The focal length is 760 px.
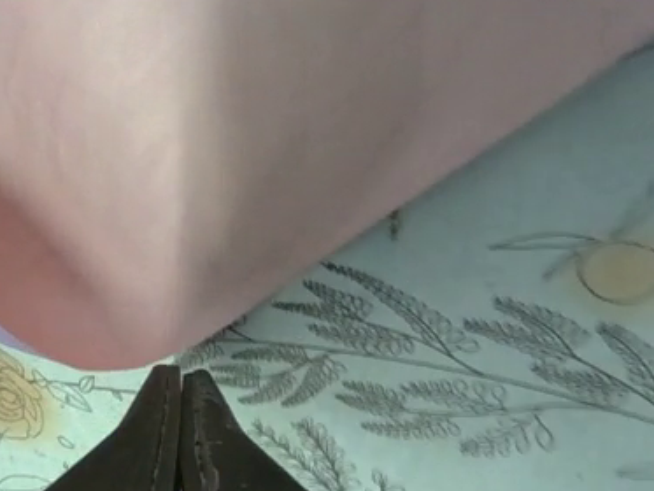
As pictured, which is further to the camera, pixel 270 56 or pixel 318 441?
pixel 318 441

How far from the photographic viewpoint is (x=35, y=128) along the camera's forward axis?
13.4cm

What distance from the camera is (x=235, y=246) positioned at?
0.133 metres

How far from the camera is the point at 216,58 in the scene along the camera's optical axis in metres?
0.118

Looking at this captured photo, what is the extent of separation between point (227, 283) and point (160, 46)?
1.70 inches

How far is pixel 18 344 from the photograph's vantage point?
153 mm

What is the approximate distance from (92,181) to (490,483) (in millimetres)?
94

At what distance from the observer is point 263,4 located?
113 millimetres

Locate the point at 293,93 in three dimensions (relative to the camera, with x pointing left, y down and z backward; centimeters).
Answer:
(0.6, -2.3, -11.9)

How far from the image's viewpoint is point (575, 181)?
11.9 centimetres

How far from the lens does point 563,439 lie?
0.458 feet

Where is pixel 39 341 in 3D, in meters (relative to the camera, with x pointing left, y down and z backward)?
(0.060, 0.020, -0.151)

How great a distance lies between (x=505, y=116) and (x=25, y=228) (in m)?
0.092

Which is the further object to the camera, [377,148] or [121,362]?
[121,362]

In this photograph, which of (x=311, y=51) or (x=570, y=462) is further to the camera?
(x=570, y=462)

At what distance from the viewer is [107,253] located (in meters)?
0.141

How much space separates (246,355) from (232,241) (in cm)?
2.9

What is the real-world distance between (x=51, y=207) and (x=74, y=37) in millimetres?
34

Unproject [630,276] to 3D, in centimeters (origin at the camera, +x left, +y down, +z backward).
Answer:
(-4.4, 0.5, -12.3)

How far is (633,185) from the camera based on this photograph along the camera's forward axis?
0.117 meters

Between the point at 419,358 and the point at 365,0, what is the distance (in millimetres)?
62
